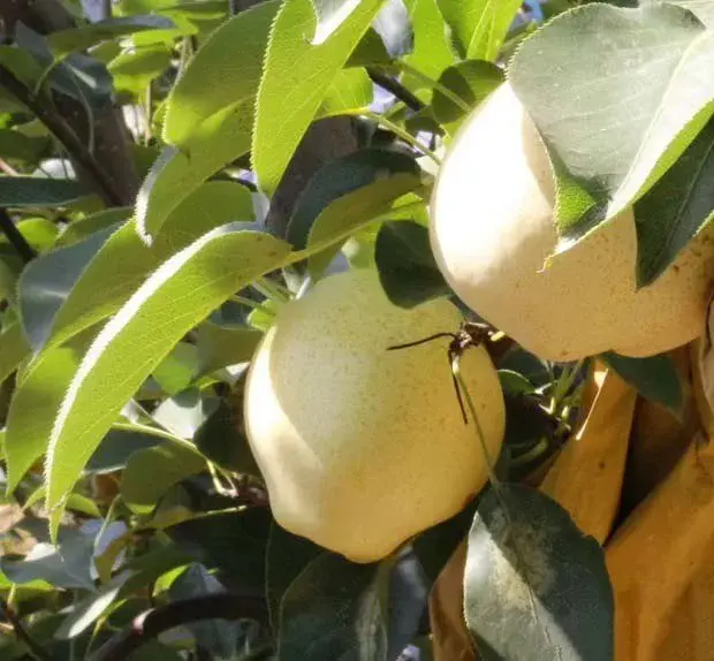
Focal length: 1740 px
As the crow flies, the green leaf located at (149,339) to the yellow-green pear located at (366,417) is 0.071 meters.
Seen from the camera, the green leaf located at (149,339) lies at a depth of 0.480 meters.
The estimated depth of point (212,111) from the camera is 0.495 meters.
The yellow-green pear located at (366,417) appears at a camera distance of 0.509 meters.
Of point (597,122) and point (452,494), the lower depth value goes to point (597,122).
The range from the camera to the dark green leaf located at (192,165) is 0.506 meters.
